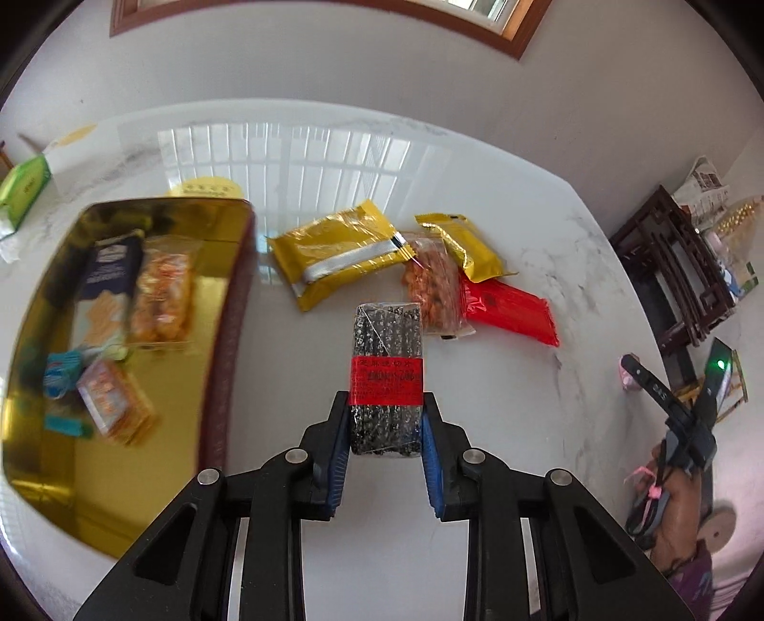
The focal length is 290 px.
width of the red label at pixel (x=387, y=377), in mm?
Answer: 18 millimeters
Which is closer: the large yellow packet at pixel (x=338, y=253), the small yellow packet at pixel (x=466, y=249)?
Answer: the large yellow packet
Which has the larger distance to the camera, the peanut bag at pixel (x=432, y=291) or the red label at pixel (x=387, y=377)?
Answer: the peanut bag
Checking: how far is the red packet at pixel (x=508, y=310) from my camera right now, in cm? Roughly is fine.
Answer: 24 centimeters
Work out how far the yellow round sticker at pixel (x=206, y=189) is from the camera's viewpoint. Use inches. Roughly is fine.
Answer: 9 inches
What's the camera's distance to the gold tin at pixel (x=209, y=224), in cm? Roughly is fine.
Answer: 19 centimeters
